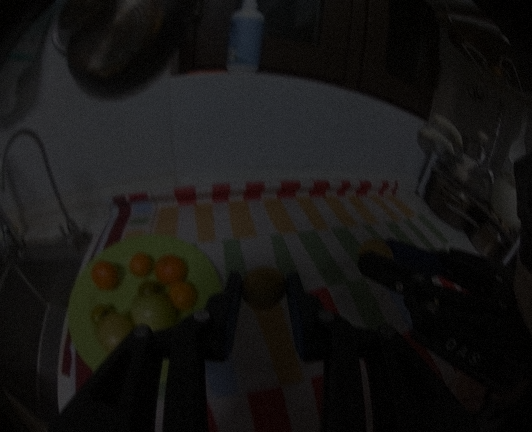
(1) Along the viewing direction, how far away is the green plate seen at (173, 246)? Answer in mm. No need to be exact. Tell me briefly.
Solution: 275 mm, roughly.
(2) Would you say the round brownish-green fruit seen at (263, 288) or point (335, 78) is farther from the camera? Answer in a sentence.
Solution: Point (335, 78) is further away.
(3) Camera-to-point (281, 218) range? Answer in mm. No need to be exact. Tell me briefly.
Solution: 375 mm or so.
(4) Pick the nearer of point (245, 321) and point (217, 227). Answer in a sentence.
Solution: Pretty sure it's point (245, 321).
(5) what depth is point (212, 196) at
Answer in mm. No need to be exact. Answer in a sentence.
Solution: Its depth is about 389 mm.
